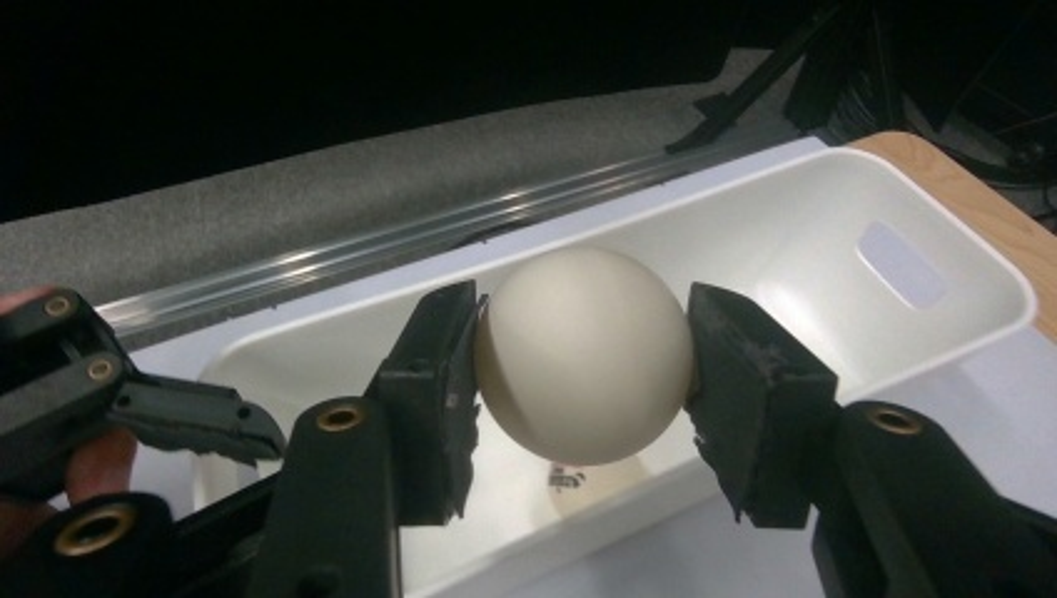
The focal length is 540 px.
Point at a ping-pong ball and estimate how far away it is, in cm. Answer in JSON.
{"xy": [582, 345], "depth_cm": 8.8}
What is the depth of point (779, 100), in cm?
140.3
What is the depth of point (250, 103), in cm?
106.1
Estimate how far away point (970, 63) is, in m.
1.072
